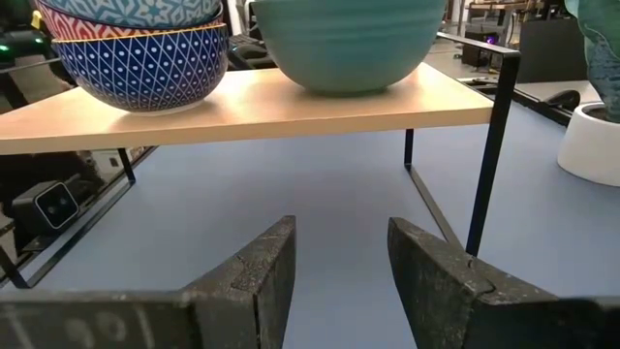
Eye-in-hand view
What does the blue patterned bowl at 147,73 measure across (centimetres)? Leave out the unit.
5.8
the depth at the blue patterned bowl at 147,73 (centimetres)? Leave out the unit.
22.3
